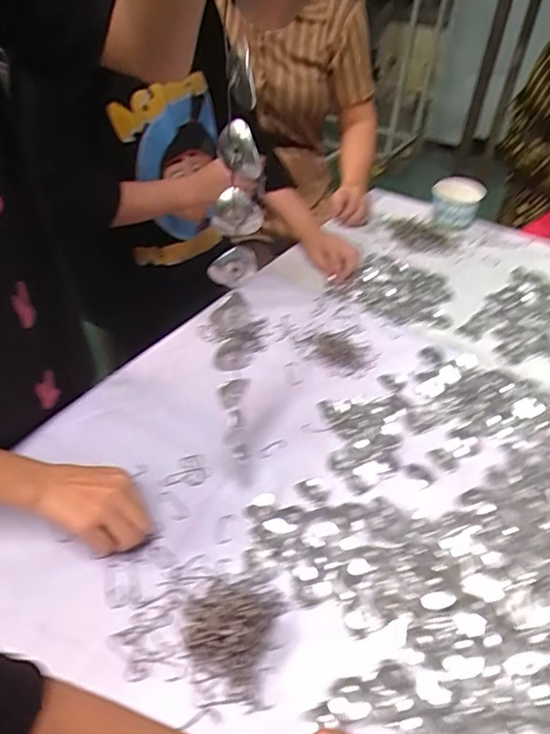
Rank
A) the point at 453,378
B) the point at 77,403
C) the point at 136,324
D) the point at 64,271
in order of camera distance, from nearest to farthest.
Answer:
the point at 77,403 < the point at 453,378 < the point at 64,271 < the point at 136,324

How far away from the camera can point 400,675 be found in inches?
18.73

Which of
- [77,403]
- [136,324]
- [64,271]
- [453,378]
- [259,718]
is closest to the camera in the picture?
[259,718]

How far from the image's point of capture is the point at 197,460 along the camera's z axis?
2.111 ft

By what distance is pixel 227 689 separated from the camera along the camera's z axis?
1.515 ft

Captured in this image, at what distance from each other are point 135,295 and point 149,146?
0.27 metres

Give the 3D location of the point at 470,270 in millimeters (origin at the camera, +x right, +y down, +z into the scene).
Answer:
(375, -184, 1066)

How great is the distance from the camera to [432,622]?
0.51 m

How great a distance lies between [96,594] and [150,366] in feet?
1.06

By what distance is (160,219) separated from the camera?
88.3cm

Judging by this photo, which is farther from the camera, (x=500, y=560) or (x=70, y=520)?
(x=500, y=560)

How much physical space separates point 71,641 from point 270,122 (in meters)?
1.21

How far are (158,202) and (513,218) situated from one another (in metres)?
0.99

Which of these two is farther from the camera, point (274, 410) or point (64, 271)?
point (64, 271)

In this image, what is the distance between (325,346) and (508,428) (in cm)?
27.6

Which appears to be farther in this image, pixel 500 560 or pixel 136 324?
pixel 136 324

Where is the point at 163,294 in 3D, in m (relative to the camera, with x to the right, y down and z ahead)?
(-0.209, -0.136, 1.038)

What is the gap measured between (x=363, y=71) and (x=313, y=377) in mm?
956

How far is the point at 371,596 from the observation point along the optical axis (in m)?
0.53

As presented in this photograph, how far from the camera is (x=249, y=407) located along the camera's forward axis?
0.72 meters

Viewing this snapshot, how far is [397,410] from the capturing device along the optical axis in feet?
2.41

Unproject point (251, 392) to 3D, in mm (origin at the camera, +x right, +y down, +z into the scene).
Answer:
(-31, 33, 737)

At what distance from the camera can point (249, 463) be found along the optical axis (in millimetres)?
639
